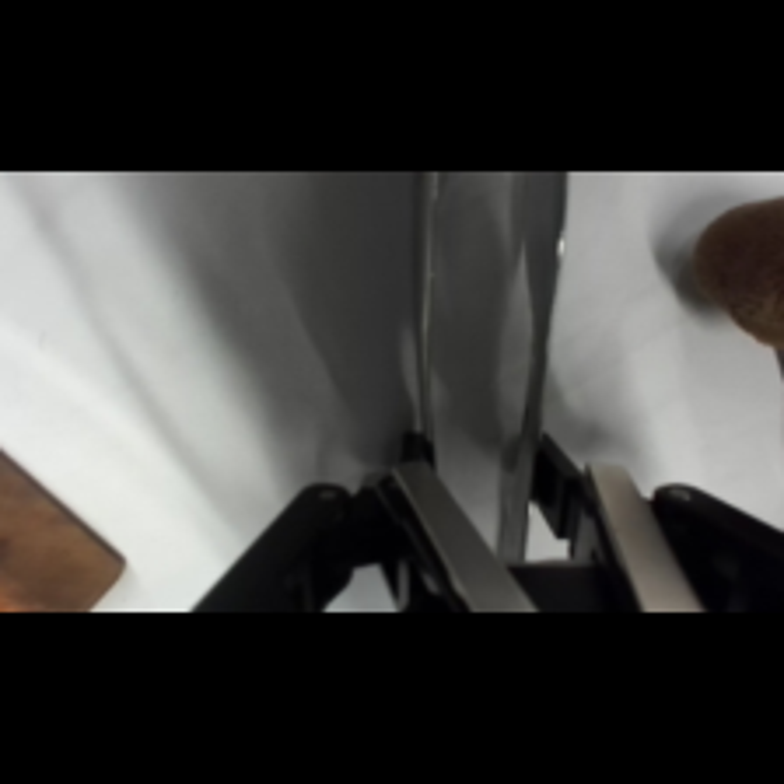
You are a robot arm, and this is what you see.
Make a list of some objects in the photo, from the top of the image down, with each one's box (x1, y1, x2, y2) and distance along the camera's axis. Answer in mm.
brown fuzzy object: [693, 200, 784, 350]; 126 mm
brown wooden board: [0, 455, 122, 612]; 148 mm

